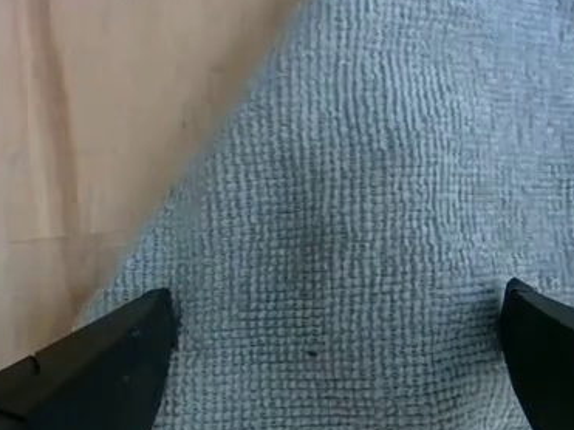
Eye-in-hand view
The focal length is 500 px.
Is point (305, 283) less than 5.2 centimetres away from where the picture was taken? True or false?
False.
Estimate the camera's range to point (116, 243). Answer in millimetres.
123
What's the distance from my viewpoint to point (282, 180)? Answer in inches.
4.3
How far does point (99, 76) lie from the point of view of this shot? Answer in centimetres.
12.6
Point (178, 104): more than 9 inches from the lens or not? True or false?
False.
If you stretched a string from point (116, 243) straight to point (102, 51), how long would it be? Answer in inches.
1.9
